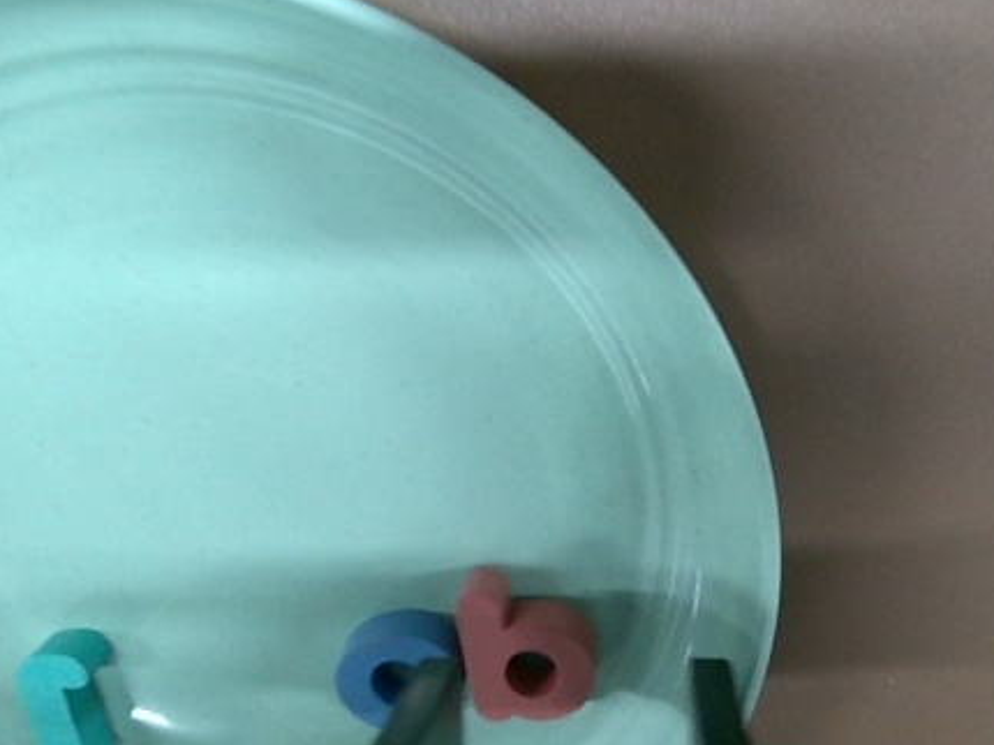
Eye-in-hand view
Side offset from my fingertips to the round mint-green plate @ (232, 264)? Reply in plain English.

Looks like 0.057 m to the left.

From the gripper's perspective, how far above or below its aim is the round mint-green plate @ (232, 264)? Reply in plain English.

0.081 m up in the tool frame.

